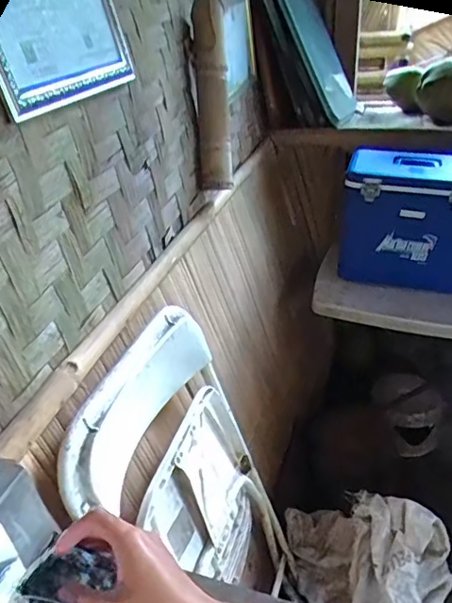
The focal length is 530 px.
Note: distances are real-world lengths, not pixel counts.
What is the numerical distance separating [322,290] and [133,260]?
2.423 ft

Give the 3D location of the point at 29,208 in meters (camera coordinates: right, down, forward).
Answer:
(-0.273, -0.129, 0.732)

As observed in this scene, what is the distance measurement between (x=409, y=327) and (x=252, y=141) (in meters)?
0.729

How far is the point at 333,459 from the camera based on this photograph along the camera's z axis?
5.987 feet

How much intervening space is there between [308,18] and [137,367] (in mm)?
1314

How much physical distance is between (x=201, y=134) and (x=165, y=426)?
0.680 meters

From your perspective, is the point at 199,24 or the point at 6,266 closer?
the point at 6,266

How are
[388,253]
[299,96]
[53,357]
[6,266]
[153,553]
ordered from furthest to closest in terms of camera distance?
1. [299,96]
2. [388,253]
3. [53,357]
4. [6,266]
5. [153,553]

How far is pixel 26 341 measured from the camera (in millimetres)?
716

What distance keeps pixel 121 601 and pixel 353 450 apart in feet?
5.132

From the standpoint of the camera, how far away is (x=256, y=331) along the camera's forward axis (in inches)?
57.02

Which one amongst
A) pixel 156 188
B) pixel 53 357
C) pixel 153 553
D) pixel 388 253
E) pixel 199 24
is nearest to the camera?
pixel 153 553

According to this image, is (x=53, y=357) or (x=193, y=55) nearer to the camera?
(x=53, y=357)

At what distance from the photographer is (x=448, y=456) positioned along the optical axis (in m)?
1.771

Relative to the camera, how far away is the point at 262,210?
170.6 cm

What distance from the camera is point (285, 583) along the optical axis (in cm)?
134.3

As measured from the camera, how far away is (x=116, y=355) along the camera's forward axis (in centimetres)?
88.3

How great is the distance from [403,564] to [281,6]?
5.118 ft

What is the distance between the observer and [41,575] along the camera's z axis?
404 mm

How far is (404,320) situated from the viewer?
4.754 ft

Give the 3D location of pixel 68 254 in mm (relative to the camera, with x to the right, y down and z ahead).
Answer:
(-244, -72, 813)

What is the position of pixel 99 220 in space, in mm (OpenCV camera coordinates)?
(-214, -136, 889)

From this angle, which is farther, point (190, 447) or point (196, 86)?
point (196, 86)
